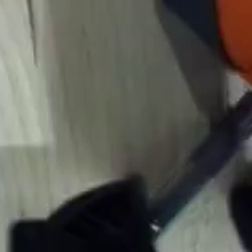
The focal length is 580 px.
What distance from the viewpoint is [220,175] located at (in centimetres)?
21.2

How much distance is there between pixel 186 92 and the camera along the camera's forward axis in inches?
8.00

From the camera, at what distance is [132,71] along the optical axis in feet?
0.65

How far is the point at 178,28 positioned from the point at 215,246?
8.1 centimetres

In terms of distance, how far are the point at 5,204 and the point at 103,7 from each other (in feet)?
0.25

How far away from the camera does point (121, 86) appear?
0.655 ft

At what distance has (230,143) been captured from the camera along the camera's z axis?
207 millimetres

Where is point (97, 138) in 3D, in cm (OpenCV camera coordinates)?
(-1.0, 0.5, 20.3)

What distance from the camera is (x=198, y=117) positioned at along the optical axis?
0.21 metres

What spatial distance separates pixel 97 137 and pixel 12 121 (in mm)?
30

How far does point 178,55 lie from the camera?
0.20m

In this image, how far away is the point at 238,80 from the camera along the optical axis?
0.20 meters

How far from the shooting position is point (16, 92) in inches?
7.67

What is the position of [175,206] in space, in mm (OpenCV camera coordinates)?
(17, 29, 211)

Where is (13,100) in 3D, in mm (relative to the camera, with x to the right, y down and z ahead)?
(-38, -9, 195)
